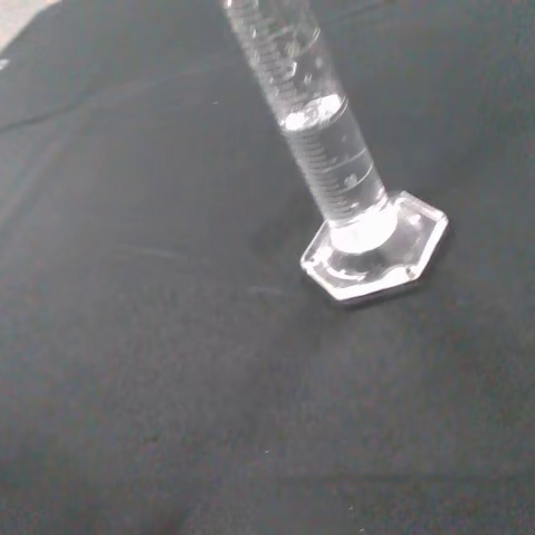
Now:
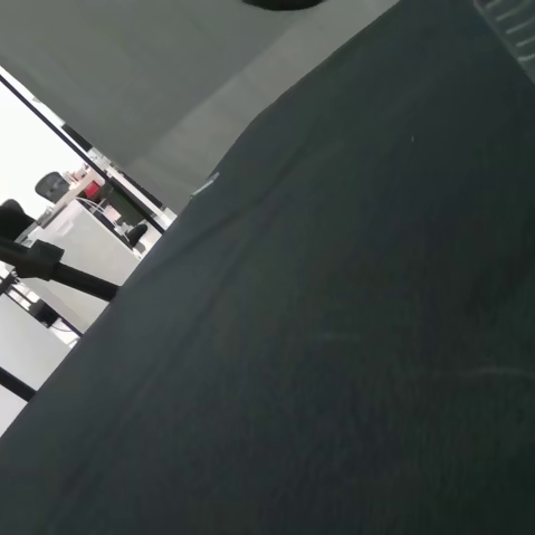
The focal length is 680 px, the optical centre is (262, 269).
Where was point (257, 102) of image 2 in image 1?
out of view
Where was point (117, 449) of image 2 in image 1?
out of view
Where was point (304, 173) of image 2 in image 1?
[115, 99]
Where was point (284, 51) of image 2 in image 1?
out of view
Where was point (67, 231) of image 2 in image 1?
out of view
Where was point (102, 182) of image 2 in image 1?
out of view
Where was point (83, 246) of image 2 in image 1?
out of view
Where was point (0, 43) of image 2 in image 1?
out of view
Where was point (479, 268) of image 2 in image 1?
[260, 224]
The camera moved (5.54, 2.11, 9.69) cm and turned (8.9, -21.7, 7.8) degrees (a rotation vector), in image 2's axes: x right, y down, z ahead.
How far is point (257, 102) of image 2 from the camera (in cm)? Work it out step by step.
Match in image 1: out of view, so can't triangulate
Estimated depth: about 206.8 cm
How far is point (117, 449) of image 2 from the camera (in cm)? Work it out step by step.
Match in image 1: out of view, so can't triangulate
Estimated depth: about 33.8 cm
